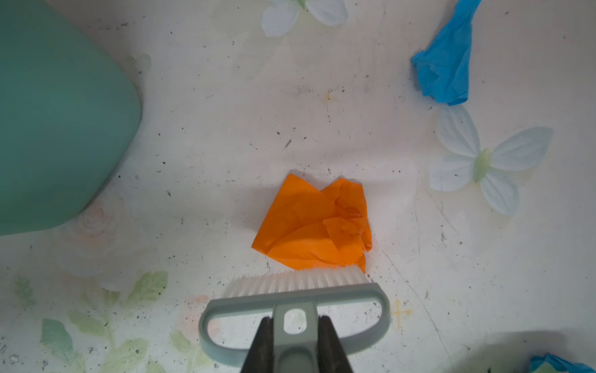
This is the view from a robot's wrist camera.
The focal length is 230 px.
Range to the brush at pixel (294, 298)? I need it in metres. 0.095 m
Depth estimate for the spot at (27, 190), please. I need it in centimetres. 17.5 cm
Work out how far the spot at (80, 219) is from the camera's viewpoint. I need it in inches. 9.5 in
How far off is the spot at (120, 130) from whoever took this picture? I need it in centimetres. 22.0 cm
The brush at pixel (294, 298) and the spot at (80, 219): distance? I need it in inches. 10.9 in
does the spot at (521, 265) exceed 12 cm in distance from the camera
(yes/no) yes
